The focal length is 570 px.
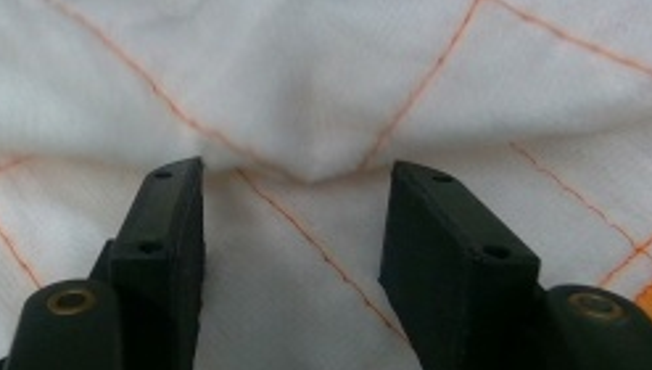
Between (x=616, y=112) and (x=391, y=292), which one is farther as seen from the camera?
(x=616, y=112)

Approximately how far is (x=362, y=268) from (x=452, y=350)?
0.103 feet

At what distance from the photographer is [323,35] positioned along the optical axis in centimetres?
12.4

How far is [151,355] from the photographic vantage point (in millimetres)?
70

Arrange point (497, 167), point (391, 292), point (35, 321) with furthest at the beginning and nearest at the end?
point (497, 167)
point (391, 292)
point (35, 321)

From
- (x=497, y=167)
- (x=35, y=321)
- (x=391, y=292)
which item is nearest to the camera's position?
(x=35, y=321)

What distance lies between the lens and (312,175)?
0.106 metres

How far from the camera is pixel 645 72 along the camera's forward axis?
0.414 feet

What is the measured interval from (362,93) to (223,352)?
57 mm

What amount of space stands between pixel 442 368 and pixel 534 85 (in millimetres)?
69

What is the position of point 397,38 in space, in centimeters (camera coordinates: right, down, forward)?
(1.4, -3.1, 12.4)

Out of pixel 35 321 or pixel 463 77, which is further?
pixel 463 77

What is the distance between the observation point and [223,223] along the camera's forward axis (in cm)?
10.2

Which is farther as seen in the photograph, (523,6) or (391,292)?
(523,6)

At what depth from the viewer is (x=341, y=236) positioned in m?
0.104

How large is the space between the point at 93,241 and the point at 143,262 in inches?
1.55

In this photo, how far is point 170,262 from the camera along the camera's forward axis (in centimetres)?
6.8

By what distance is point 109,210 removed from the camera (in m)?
0.105

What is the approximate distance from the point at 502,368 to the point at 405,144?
4.7cm

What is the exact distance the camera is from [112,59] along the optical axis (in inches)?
4.38

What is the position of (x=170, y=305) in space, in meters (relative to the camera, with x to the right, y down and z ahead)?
(-0.019, 0.015, 0.069)

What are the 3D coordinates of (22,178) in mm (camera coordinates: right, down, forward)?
(-67, -1, 117)
